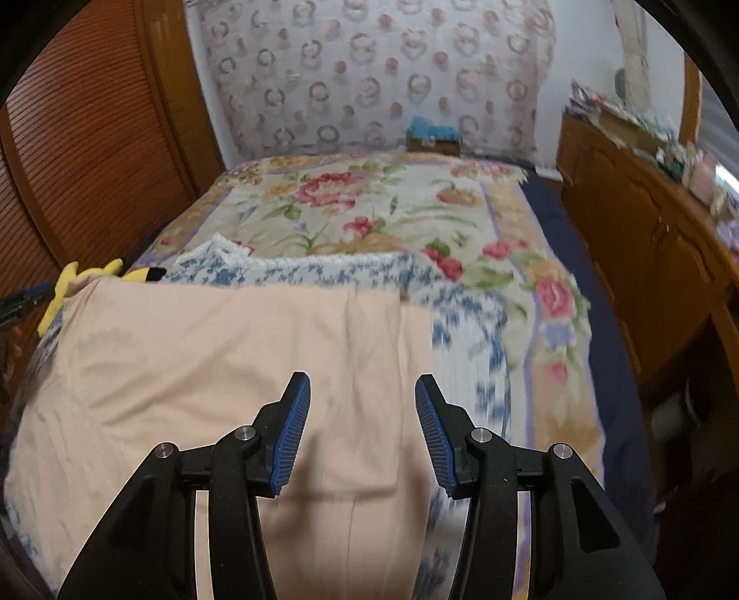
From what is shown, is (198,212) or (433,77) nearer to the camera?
(198,212)

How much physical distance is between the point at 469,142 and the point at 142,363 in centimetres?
189.9

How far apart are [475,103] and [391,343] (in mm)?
1790

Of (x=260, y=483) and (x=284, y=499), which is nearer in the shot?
(x=260, y=483)

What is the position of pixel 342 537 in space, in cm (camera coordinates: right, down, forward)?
(-1.0, 11.6, 10.8)

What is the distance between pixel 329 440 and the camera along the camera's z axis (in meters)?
0.153

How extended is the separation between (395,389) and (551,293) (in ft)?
1.800

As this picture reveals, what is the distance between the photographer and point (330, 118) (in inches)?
61.81

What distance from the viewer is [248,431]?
7.6cm

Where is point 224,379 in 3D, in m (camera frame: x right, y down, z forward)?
(-0.101, 0.054, 0.188)

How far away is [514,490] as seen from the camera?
5.2 cm

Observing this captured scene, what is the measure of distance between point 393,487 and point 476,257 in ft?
1.994

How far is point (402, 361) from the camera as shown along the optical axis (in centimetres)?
19.2

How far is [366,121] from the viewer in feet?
5.098

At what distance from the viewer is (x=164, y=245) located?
758 millimetres

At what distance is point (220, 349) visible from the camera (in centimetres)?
20.4

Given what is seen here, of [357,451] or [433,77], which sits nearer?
[357,451]

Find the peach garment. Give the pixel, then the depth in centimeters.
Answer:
(208, 360), 20.0 centimeters
